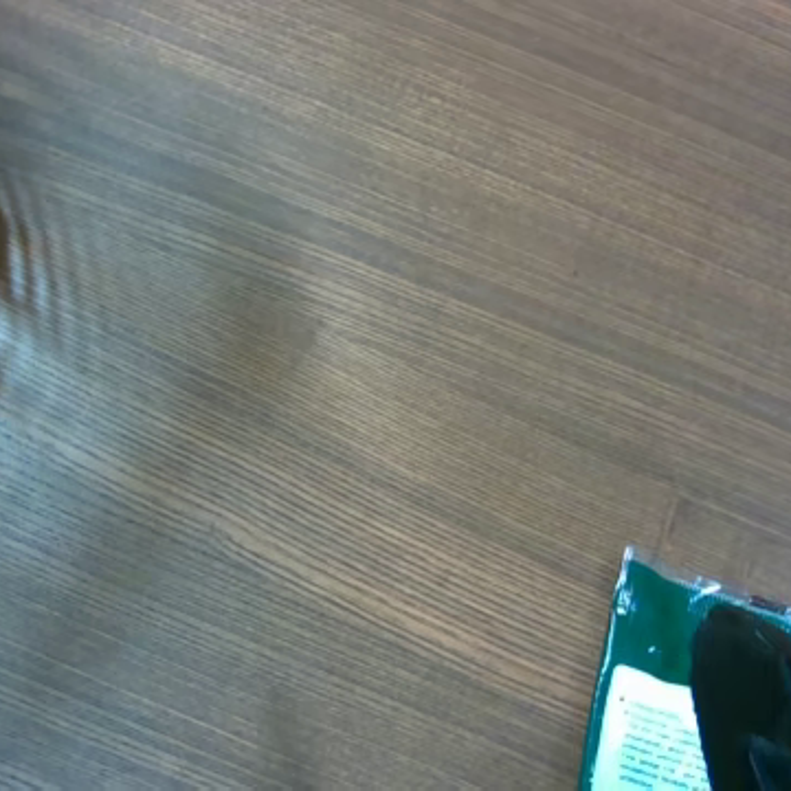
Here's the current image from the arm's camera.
The green packet at pixel (642,726) lies ahead of the gripper tips, along the gripper axis, by 109 millimetres.
The side-to-side move that centers the gripper on the green packet at pixel (642,726) is 116 millimetres right.
The up/down offset of the green packet at pixel (642,726) from the tool axis, in the gripper frame, is 150 millimetres down.
